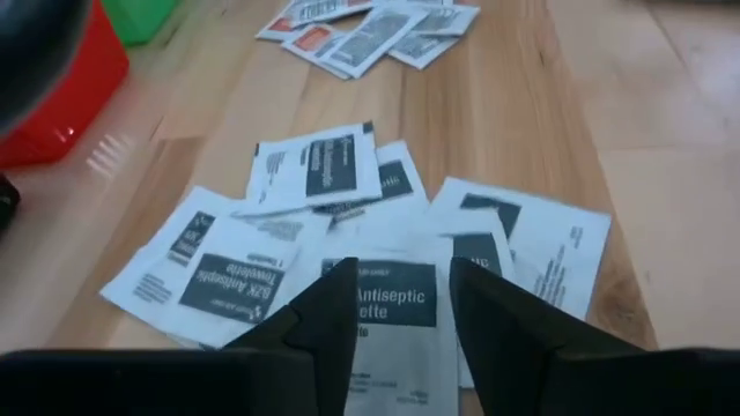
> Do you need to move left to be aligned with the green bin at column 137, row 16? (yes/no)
Yes
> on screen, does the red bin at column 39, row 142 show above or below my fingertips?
Above
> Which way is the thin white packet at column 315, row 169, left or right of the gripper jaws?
Left
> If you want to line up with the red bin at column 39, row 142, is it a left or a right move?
Left
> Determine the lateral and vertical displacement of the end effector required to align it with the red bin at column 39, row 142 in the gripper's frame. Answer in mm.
Left: 182mm / up: 23mm
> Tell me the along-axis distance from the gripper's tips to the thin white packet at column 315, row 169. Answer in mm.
~59mm
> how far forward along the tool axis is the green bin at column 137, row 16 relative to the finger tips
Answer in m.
~0.194m
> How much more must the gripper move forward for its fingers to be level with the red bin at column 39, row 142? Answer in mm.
~95mm
